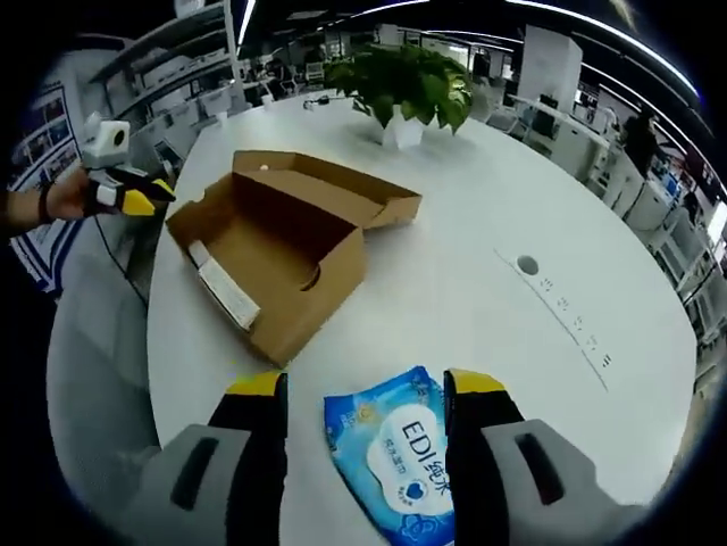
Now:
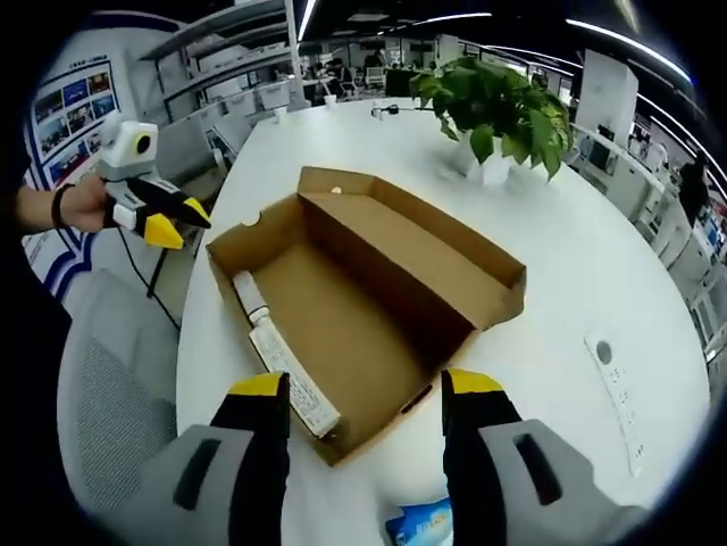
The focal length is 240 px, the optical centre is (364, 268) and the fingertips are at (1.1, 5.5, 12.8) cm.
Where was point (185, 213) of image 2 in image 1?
[154, 190]
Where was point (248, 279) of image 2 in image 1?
[199, 243]
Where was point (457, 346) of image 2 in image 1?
[341, 239]
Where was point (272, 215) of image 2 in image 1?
[214, 190]
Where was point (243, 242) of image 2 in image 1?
[194, 215]
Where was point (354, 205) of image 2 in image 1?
[278, 175]
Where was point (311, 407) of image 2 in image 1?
[241, 307]
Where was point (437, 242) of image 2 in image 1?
[345, 192]
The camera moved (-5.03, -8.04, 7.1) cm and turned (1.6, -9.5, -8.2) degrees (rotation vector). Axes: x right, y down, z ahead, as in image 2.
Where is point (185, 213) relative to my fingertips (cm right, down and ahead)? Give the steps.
Same point in image 1: (154, 190)
Lens distortion: too large to triangulate
Depth ≈ 21.5 cm
Right of the camera ≈ -20.6 cm
Down from the camera ≈ -6.3 cm
From the fingertips = (right, down, depth) - fingertips = (-20.6, -6.3, 21.5) - (1.1, 5.5, 12.8) = (-21.7, -11.8, 8.7) cm
Would the fingertips close on that exact spot? no
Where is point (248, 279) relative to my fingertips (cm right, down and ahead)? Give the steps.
Same point in image 1: (199, 243)
Lens distortion: too large to triangulate
Depth ≈ 30.1 cm
Right of the camera ≈ -15.9 cm
Down from the camera ≈ 1.5 cm
From the fingertips = (right, down, depth) - fingertips = (-15.9, 1.5, 30.1) - (1.1, 5.5, 12.8) = (-17.0, -4.0, 17.3) cm
Would the fingertips close on that exact spot? no
